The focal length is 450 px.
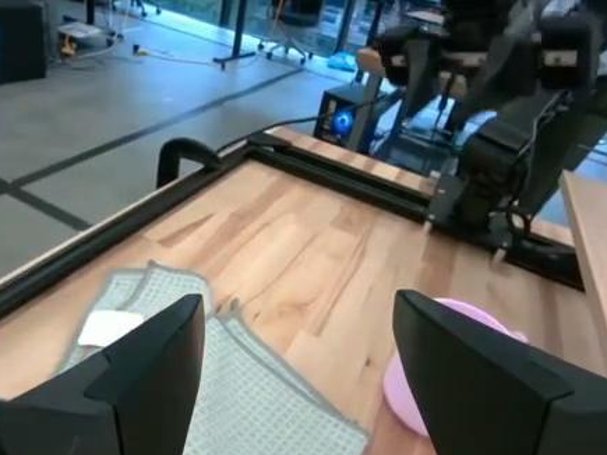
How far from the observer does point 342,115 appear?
2.795 m

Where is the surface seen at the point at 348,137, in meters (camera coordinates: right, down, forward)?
(0.258, -0.535, 2.742)

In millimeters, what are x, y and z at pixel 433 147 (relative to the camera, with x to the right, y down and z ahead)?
(859, -537, 3143)

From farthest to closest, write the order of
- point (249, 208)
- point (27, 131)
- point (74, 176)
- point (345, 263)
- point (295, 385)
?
point (27, 131), point (74, 176), point (249, 208), point (345, 263), point (295, 385)

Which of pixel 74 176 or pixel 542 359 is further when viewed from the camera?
pixel 74 176

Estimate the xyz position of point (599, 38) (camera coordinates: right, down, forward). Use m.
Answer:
(0.230, -0.148, 0.380)

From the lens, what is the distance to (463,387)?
79 millimetres

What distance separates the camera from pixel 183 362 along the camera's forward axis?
8.3cm

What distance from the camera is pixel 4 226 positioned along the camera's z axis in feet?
5.841

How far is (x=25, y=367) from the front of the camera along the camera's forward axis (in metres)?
0.340

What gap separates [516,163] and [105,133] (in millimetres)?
2690

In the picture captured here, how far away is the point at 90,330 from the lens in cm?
37.3

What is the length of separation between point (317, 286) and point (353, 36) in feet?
15.766

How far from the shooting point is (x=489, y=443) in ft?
0.239

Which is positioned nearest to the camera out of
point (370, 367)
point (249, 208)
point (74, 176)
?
point (370, 367)

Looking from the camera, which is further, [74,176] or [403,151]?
[403,151]

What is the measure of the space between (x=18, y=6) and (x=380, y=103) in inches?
101.49

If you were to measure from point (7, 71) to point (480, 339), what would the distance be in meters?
3.898

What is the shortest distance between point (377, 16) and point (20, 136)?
3499mm

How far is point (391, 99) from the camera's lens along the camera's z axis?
10.565 feet

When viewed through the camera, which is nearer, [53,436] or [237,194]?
[53,436]

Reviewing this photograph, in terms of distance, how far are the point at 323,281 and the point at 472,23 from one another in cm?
30.1

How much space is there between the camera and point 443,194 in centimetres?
76.0
